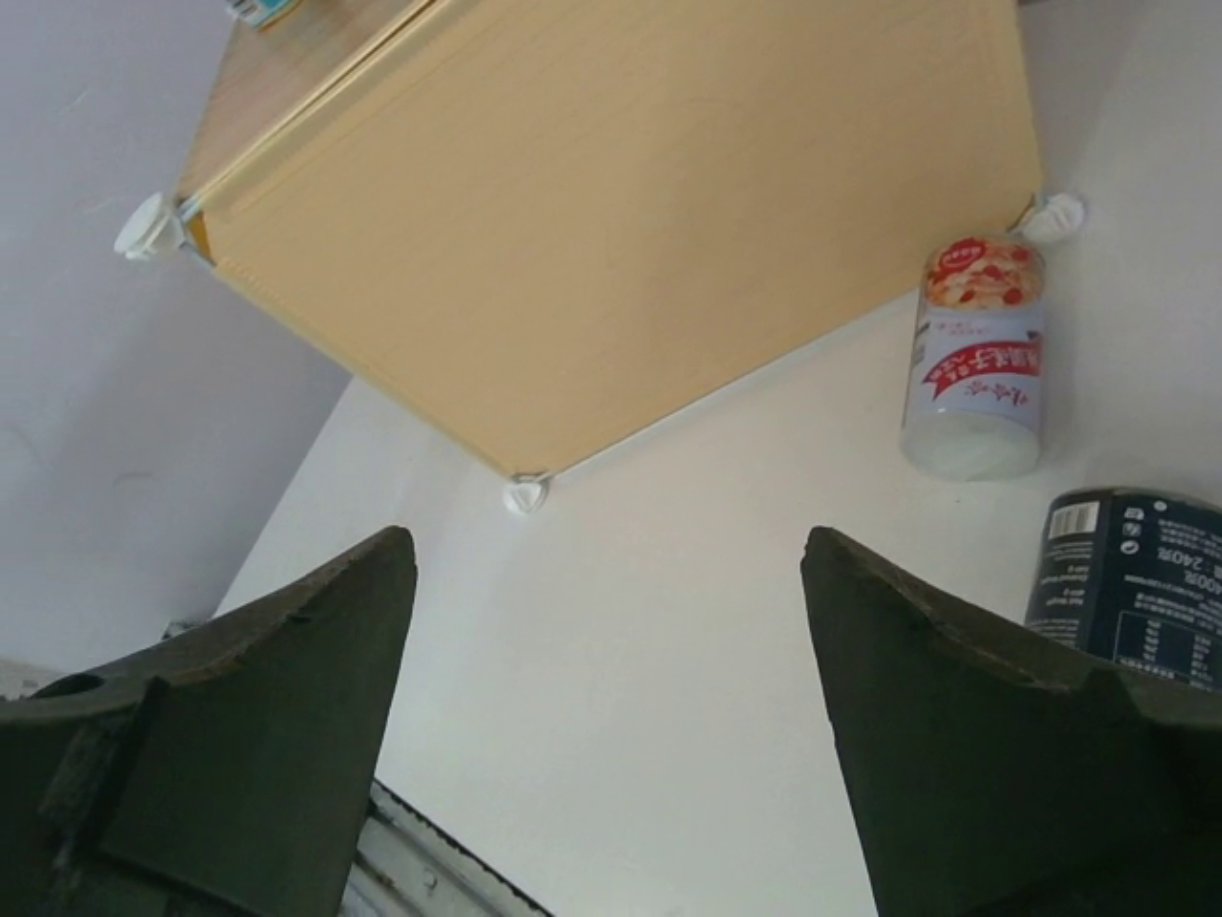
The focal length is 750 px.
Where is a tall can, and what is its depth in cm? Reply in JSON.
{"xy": [978, 342], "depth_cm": 37.5}
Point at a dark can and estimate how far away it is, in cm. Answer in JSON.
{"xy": [1127, 593], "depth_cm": 28.2}
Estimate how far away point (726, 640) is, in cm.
44.1
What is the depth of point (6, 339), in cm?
64.9
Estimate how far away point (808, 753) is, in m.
0.386
